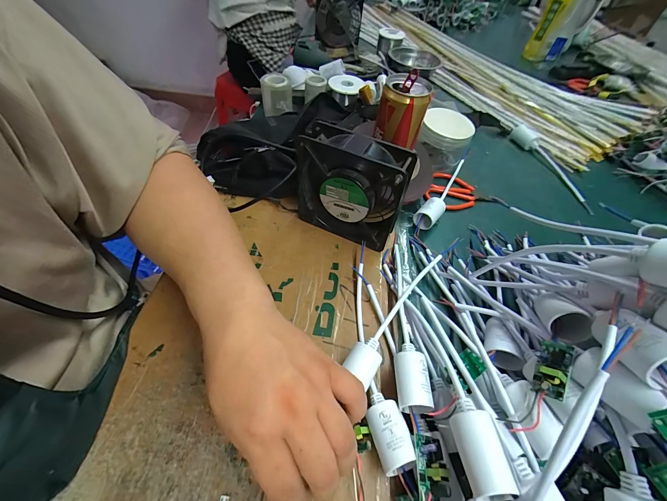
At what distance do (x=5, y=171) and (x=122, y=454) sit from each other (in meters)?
0.21

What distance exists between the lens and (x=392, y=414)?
22.0 cm

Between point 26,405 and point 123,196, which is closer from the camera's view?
point 26,405

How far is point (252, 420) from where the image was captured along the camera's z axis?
165 millimetres

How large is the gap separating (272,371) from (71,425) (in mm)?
148

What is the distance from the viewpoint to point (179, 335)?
27.3 cm

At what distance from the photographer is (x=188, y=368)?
10.11 inches

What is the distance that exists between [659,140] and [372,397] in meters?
0.66

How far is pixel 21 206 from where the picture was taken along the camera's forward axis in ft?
0.55

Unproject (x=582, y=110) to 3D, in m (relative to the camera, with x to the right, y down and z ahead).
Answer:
(0.522, -0.293, 0.599)

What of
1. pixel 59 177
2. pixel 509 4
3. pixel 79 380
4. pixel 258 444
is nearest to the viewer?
pixel 258 444

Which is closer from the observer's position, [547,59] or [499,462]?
[499,462]

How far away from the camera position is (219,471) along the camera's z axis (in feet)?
0.70

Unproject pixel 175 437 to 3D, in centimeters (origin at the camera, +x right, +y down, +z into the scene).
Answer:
(-12.5, 14.8, 22.5)

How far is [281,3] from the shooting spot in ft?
3.27

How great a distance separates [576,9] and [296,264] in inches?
42.06

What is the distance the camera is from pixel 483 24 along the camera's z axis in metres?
1.14

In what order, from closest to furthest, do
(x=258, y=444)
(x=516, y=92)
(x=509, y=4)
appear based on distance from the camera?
(x=258, y=444), (x=516, y=92), (x=509, y=4)

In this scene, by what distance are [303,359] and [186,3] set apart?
144.7 centimetres

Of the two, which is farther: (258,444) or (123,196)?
(123,196)

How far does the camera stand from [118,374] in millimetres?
248

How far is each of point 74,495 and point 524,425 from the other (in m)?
0.32

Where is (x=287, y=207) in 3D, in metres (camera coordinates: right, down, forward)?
(-0.064, -0.059, 0.388)
